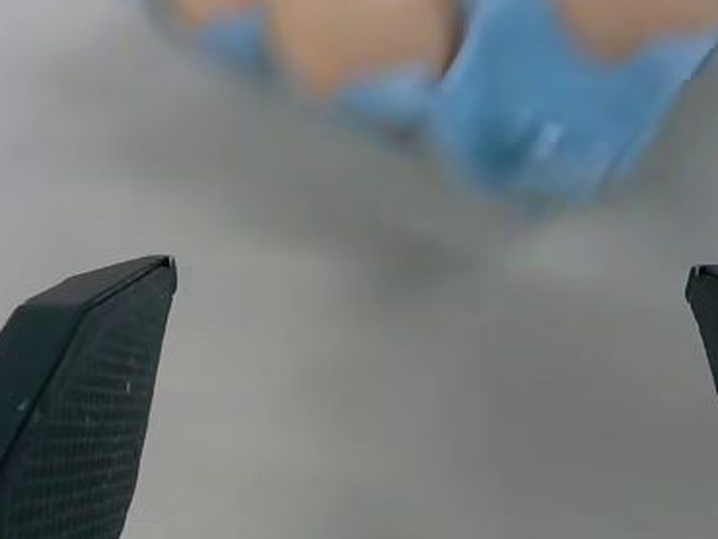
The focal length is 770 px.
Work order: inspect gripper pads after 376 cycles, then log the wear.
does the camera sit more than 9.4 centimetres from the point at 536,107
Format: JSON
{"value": true}
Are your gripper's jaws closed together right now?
No, they are wide apart, one at each side of the view.
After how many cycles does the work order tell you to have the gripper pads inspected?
The gripper pads are to be inspected after 376 cycles.
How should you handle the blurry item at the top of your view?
Approach it slowly and grip it lightly, since the blur makes it hard to tell what it is or how firm it is.
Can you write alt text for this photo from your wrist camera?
Two black gripper jaws frame a plain grey surface, with a blurry blue and tan shape at the top edge.
